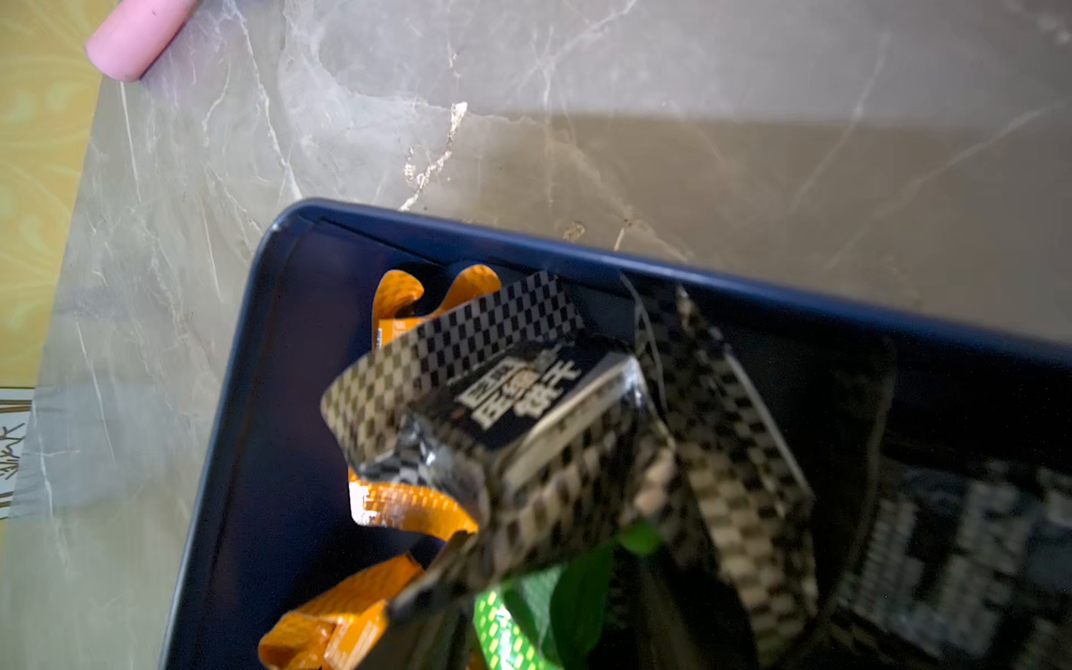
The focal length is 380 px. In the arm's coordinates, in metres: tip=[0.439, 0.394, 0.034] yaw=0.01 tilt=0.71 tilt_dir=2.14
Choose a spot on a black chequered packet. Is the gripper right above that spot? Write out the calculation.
Black chequered packet: pixel (493, 417)
Going straight down, the gripper lands at: (580, 522)
Gap right in the picture ≈ 0.003 m
Gap up in the picture ≈ 0.034 m
Picture right, in the arm's axes = (cos(yaw), sin(yaw)) = (cos(0.01), sin(0.01)) = (1.000, 0.010)
Picture up, in the arm's axes = (-sin(yaw), cos(yaw)) = (-0.010, 1.000)
Move = gap right * picture right + gap up * picture up = 0.003 * (1.000, 0.010) + 0.034 * (-0.010, 1.000) = (0.003, 0.034) m
Target = tip + move = (0.439, 0.394) + (0.003, 0.034) = (0.442, 0.428) m
Distance to move = sqrt(0.003^2 + 0.034^2) = 0.034 m
Lined up (within 0.02 m)? 0.034 >= 0.02, so no
